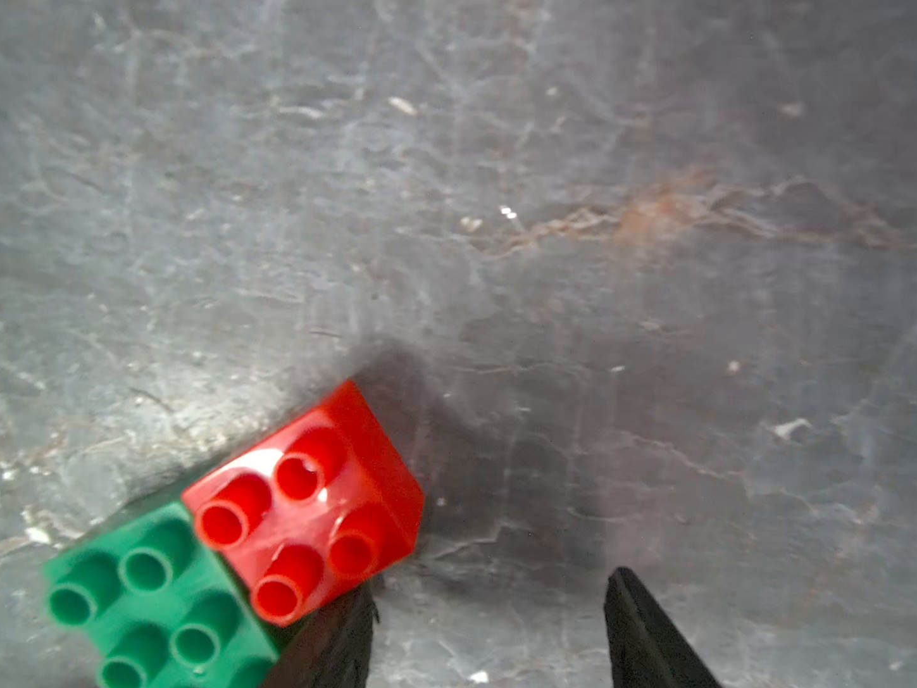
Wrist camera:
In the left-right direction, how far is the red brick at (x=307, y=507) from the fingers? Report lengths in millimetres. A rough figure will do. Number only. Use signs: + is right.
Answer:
-33
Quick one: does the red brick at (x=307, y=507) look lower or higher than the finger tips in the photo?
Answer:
higher
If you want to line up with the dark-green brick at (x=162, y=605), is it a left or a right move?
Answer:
left
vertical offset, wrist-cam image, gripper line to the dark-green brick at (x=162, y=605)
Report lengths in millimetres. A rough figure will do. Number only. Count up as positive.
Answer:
+13
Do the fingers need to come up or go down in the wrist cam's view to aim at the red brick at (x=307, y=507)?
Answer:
up
